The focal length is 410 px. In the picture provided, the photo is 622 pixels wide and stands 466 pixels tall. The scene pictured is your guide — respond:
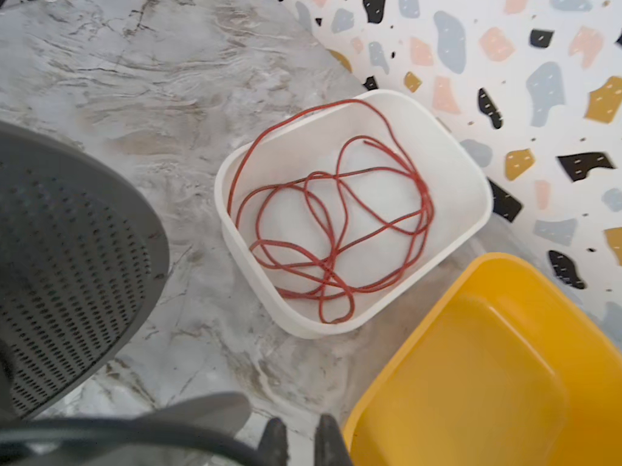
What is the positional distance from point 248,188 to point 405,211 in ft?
0.539

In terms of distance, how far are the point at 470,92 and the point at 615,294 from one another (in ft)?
0.809

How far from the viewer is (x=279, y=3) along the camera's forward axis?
53.4cm

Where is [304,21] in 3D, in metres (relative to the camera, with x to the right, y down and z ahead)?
(-0.009, -0.269, 0.539)

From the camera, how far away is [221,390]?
0.315 metres

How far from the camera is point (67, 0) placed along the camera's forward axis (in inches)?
17.28

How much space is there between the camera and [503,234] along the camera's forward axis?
47.1 centimetres

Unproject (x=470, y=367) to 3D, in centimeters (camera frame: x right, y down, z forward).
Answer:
(13.9, 10.9, 37.2)

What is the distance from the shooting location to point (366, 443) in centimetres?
32.3

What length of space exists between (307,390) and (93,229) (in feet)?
0.818

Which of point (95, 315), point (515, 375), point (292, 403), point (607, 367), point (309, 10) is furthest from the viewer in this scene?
point (309, 10)

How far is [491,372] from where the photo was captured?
0.375 m

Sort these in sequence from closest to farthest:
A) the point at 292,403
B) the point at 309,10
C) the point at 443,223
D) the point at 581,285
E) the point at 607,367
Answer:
the point at 292,403
the point at 607,367
the point at 443,223
the point at 581,285
the point at 309,10

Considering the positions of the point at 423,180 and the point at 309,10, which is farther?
the point at 309,10

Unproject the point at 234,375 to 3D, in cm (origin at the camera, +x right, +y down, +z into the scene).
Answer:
(-5.9, 10.1, 32.2)

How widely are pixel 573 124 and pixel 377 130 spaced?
0.181 meters

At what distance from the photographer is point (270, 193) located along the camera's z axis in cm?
39.6

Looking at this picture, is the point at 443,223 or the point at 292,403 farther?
the point at 443,223

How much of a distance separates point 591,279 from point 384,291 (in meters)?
0.247

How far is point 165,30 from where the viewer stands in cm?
45.8

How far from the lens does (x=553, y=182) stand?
1.386ft

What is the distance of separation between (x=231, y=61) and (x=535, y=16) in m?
0.311

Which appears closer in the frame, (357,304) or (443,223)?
(357,304)
